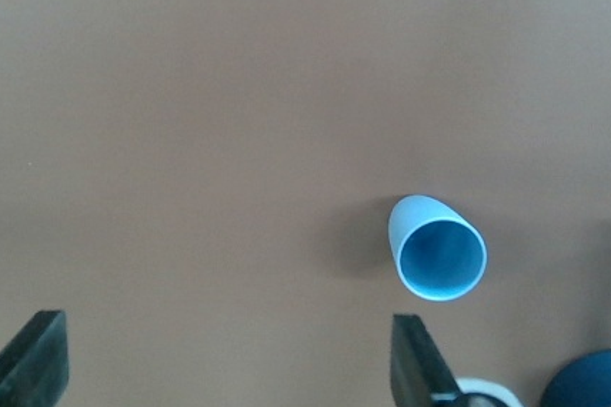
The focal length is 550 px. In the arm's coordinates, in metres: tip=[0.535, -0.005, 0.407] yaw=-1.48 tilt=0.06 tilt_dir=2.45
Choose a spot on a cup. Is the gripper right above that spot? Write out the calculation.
Cup: pixel (436, 246)
Going straight down, the gripper lands at: (272, 121)
Error right in the picture ≈ 0.166 m
Error up in the picture ≈ -0.127 m
Picture right, in the arm's axes = (cos(yaw), sin(yaw)) = (cos(-1.48), sin(-1.48)) = (0.091, -0.996)
Picture up, in the arm's axes = (-sin(yaw), cos(yaw)) = (0.996, 0.091)
Move = error right · picture right + error up · picture up = 0.166 · (0.091, -0.996) + (-0.127) · (0.996, 0.091) = (-0.111, -0.177) m
Goal = tip + move = (0.535, -0.005) + (-0.111, -0.177) = (0.424, -0.182) m
Length of the move = √((-0.111)² + (-0.177)²) = 0.209 m
Lined up (within 0.02 m)? 0.209 ≥ 0.02, so no
